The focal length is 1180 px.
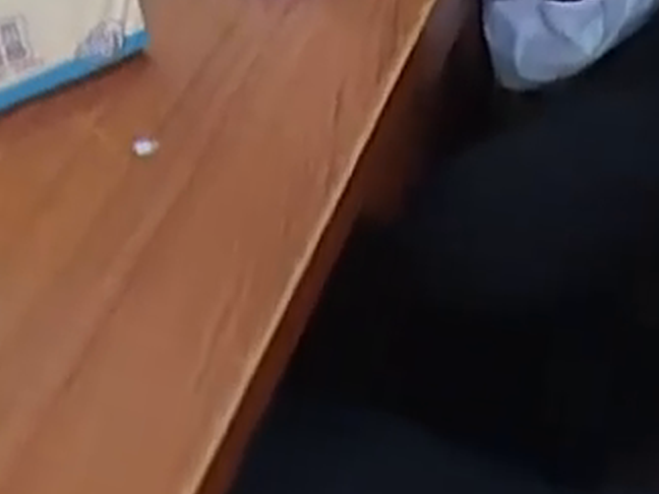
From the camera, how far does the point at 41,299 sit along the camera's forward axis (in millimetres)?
486

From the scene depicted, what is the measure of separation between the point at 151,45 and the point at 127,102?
0.044 meters

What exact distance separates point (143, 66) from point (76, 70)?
33mm

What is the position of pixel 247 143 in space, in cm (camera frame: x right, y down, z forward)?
(-3.7, -4.7, 53.9)

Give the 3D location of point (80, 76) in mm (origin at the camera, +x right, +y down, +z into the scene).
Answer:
(-117, -81, 567)

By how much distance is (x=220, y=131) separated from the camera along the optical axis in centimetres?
53.9

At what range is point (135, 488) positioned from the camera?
42.2 cm

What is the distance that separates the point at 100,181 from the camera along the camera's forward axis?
0.532m

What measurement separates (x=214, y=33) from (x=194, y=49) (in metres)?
0.014

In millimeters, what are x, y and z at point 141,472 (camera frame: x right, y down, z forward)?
(-66, 80, 426)

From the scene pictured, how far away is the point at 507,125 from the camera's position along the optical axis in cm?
76.9

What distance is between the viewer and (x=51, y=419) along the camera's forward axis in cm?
44.4

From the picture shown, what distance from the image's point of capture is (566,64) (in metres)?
0.788

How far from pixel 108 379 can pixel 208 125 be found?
0.451ft

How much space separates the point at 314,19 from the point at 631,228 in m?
0.271

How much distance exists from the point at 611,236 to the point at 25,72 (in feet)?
1.248

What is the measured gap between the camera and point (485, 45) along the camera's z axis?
80.1cm

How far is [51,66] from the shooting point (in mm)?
556
